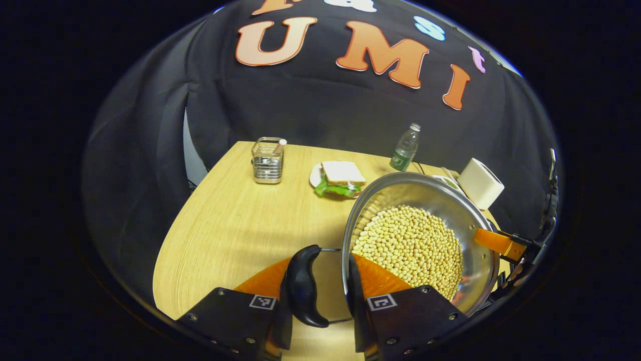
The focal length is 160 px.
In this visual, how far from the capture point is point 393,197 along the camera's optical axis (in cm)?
21.1

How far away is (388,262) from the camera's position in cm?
15.9

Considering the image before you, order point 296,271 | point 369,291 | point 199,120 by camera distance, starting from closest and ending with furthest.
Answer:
point 369,291 < point 296,271 < point 199,120

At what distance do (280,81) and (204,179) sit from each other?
45.4cm

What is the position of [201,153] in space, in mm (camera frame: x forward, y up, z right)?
(641, 178, -624)

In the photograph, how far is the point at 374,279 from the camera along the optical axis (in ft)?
0.281

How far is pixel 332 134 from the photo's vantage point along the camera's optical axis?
605 mm

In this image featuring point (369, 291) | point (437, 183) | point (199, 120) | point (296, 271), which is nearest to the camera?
point (369, 291)

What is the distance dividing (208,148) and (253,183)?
51.7 cm

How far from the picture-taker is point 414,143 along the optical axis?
1.302 ft

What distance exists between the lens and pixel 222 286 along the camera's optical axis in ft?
0.567

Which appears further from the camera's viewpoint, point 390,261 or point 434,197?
point 434,197

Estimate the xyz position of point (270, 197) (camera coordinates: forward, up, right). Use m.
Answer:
(0.362, -0.035, -0.122)

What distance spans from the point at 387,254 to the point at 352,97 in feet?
1.825

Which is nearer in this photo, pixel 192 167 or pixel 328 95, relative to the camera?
pixel 328 95

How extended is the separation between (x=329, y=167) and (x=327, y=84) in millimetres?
347

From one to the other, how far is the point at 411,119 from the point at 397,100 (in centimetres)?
11.0

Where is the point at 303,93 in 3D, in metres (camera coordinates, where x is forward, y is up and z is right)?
(0.488, 0.372, -0.065)

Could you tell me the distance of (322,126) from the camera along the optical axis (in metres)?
0.583

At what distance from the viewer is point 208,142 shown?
24.67 inches

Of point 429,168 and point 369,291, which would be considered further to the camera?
point 429,168

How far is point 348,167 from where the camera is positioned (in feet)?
1.426

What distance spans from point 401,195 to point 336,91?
47.7cm
